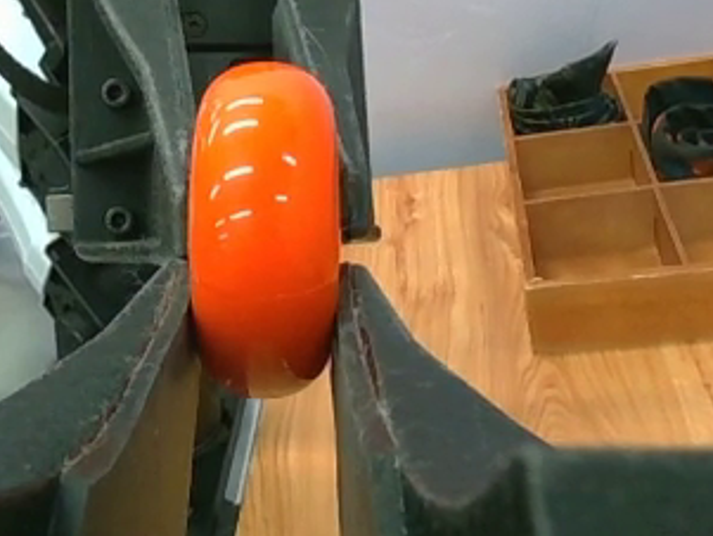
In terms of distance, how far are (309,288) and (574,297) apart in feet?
1.419

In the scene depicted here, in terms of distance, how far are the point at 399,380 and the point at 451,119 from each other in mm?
684

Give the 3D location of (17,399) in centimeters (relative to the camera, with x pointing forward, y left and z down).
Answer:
(9.1, 3.3, 1.3)

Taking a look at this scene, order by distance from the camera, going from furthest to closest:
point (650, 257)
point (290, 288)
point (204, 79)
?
point (650, 257) → point (204, 79) → point (290, 288)

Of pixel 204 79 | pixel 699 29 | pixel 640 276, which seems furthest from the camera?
pixel 699 29

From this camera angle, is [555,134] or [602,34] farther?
[602,34]

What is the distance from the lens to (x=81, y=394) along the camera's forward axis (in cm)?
9.2

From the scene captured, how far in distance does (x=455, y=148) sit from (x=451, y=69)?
7.3 cm

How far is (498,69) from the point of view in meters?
0.734

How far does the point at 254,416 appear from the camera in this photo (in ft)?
1.827

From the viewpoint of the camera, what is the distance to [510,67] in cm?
73.2

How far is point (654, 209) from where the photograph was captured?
59.0 centimetres

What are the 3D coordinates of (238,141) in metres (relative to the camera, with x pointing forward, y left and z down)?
(0.117, 0.015, -0.016)

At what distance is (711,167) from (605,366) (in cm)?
15.1

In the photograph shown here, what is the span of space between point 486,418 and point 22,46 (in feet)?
1.064

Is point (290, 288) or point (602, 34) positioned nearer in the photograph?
point (290, 288)

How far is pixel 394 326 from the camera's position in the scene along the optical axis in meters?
0.117

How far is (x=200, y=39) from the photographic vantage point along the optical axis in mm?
217

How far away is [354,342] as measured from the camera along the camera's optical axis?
0.363ft

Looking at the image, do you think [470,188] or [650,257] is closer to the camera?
[650,257]

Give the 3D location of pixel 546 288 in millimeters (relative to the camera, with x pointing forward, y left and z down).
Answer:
(530, -106, 10)

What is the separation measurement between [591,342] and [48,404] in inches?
19.17

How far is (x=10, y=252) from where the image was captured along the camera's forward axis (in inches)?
29.98
